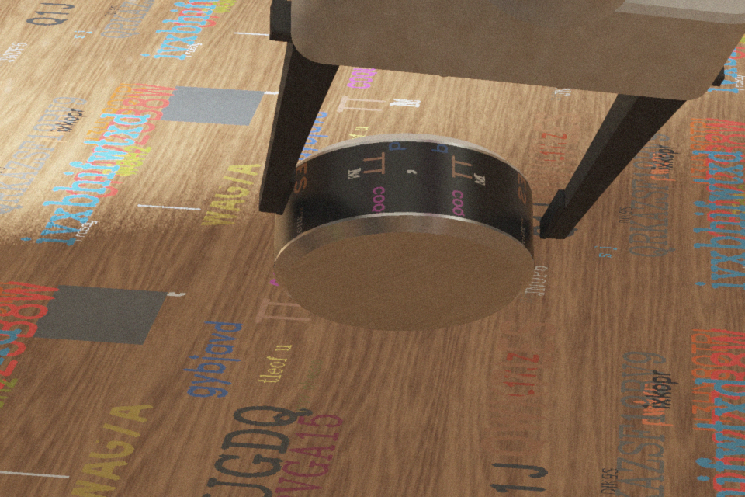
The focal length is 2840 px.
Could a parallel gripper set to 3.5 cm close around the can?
No
